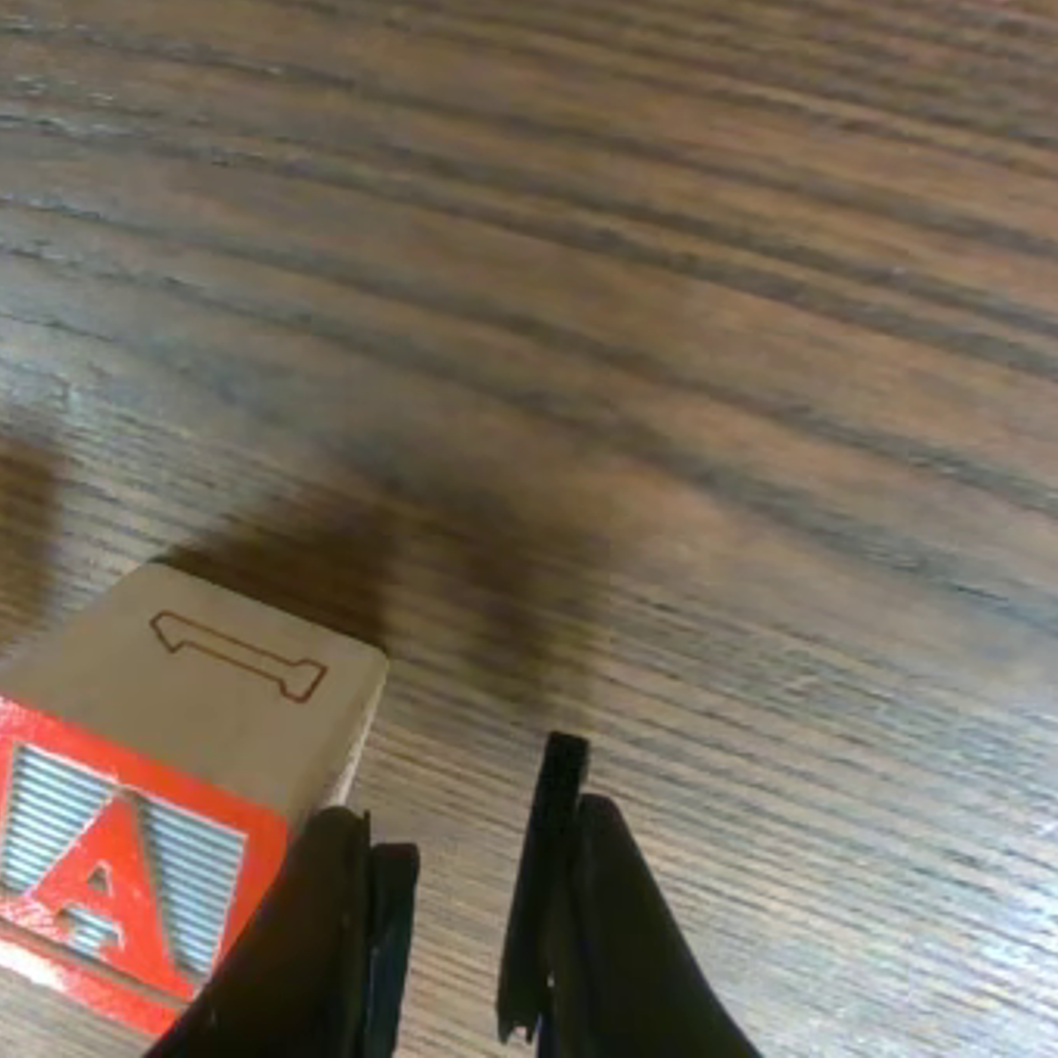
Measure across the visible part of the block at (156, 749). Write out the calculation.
True size: about 4.2 cm
Opposite edges: (61, 988), (221, 589)
Apparent size = sqrt((221 - 61)^2 + (988 - 589)^2) = 430 px
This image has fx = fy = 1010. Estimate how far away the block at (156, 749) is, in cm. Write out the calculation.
Depth = focal length * true size / apparent size = 1010 * 4.2 / 430 = 9.9 cm
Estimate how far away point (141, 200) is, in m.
0.100
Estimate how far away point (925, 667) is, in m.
0.095
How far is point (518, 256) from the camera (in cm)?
9.2
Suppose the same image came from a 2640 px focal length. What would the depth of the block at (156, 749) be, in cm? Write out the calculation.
Depth = focal length * true size / apparent size = 2640 * 4.2 / 430 = 25.8 cm
